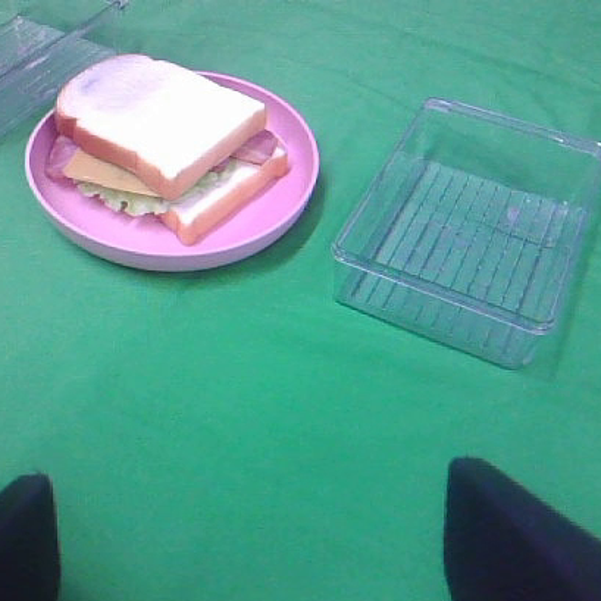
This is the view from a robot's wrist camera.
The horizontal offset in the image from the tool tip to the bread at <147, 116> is 2.2 inches left.
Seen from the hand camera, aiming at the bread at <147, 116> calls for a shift up.
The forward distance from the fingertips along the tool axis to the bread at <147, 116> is 16.9 inches.
